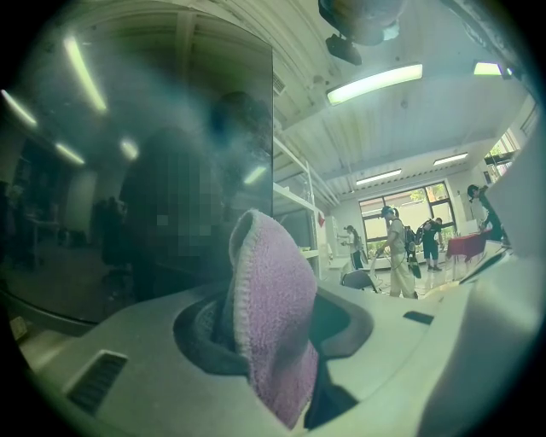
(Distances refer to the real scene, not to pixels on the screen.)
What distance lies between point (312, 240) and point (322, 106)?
1.761 meters

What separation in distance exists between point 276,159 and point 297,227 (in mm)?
763

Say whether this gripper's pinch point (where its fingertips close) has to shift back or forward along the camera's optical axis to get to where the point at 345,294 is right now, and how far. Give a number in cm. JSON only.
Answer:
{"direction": "back", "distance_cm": 3.9}

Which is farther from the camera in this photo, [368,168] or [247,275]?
[368,168]

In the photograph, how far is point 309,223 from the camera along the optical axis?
1.367 metres

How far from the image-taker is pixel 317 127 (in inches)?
75.04

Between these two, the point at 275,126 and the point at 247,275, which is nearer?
the point at 247,275

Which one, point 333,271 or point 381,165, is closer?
point 333,271

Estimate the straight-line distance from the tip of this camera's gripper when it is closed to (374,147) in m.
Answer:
3.521

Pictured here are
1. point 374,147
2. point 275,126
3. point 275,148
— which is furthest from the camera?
point 374,147

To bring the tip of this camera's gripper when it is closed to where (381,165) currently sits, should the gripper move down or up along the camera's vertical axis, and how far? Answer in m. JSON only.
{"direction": "up", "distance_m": 1.339}

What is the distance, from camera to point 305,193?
1267mm

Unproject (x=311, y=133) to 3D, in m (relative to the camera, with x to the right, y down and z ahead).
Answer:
(0.732, -1.507, 2.034)

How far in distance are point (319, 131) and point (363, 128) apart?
2.902 feet

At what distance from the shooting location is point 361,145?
2.239 meters

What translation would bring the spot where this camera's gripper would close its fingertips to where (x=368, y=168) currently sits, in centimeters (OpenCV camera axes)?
(246.5, -127.7, 258.0)

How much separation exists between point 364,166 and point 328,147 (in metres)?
1.271

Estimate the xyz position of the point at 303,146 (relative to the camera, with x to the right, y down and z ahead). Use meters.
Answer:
(0.641, -1.415, 2.355)

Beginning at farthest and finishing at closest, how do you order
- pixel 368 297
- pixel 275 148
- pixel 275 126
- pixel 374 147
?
pixel 374 147 > pixel 275 126 > pixel 275 148 > pixel 368 297

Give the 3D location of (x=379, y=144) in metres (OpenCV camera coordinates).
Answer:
(2.387, -1.600, 2.126)

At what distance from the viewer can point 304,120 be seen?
5.087ft

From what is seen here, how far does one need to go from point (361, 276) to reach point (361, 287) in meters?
0.116

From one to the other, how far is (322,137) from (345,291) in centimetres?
274.1

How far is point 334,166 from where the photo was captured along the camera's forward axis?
10.076 feet

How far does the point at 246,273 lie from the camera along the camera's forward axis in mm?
63

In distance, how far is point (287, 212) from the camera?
1419 millimetres

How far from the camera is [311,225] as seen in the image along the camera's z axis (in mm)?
1312
